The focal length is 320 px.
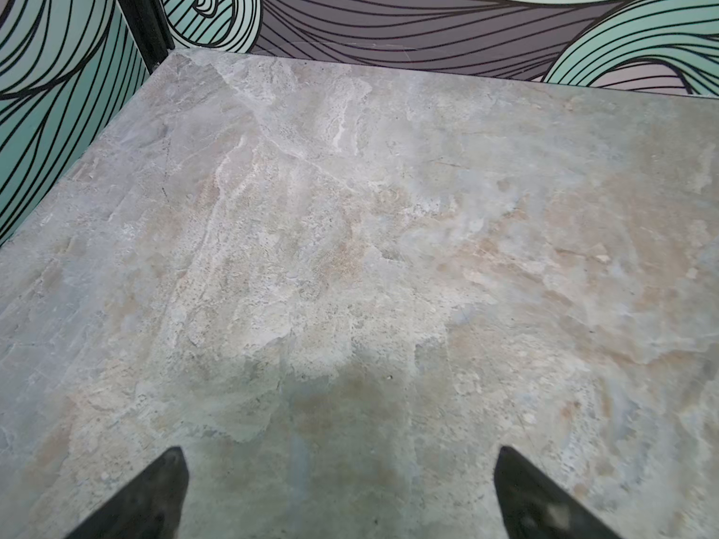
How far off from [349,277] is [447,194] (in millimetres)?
102

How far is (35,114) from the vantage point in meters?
0.253

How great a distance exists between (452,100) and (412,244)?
177 millimetres

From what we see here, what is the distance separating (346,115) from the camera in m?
0.293

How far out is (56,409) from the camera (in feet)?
0.478

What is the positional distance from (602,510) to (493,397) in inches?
2.26

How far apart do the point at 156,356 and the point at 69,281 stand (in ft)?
0.264

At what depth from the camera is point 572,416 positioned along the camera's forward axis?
0.163 m

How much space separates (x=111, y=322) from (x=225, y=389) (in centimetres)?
7.9

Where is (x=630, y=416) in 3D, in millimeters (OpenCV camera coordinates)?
(134, 69, 166)

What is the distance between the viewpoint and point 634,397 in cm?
17.1

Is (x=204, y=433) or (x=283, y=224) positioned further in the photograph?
(x=283, y=224)

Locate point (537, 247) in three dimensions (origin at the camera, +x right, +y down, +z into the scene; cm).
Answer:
(11.8, -1.3, 22.1)

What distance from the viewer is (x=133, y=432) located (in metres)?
0.143

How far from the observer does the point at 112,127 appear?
0.265m

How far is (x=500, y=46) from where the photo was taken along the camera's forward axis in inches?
14.08

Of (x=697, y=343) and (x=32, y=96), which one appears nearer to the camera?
(x=697, y=343)

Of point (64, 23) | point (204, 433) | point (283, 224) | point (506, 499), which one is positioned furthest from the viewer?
point (64, 23)

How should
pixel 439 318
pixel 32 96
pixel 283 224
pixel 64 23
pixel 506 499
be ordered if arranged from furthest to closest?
pixel 64 23 → pixel 32 96 → pixel 283 224 → pixel 439 318 → pixel 506 499

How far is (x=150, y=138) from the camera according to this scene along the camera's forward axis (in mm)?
261

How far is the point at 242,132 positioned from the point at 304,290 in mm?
162

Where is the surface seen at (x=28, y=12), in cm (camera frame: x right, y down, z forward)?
(-26.5, -19.2, 24.3)
